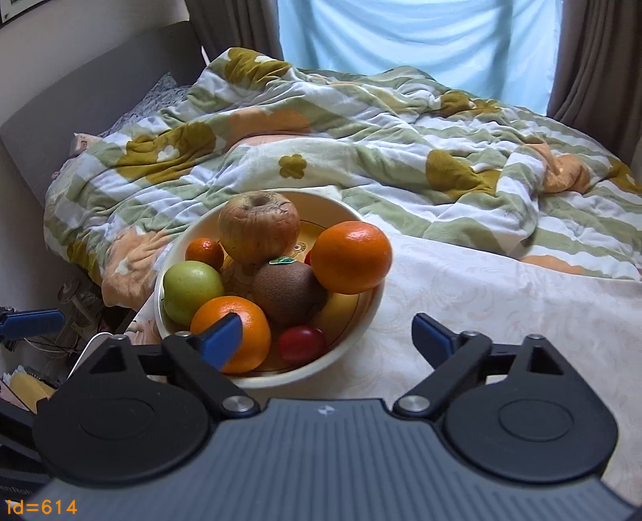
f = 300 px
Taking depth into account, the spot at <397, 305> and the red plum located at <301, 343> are 3.5 inches apart.
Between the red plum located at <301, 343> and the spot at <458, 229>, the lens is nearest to the red plum located at <301, 343>.
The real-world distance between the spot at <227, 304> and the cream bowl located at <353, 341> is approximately 3.4 inches.
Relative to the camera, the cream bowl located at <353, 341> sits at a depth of 7.4 inches.
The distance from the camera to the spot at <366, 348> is 8.5 inches.
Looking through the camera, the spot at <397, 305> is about 9.4 inches away.
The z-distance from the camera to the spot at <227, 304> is 7.5 inches.
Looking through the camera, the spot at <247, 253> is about 9.2 inches away.
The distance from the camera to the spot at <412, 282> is 9.9 inches.
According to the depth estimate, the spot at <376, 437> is 1.9 inches from the camera.
